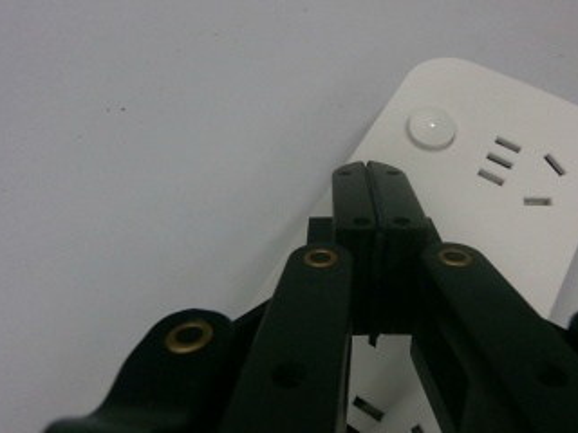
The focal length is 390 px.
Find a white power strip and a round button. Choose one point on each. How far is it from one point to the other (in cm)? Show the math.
White power strip: at (517, 206), depth ≈ 11.3 cm
Round button: at (434, 127), depth ≈ 12.3 cm
Offset across the image ≈ 3.3 cm
Depth offset = 12.3 - 11.3 = 1.0 cm
Total distance = sqrt(offset across the image^2 + depth offset^2) = sqrt(3.3^2 + 1.0^2) = 3.4 cm
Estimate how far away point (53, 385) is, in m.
0.129
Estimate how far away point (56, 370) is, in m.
0.131
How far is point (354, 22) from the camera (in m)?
0.185
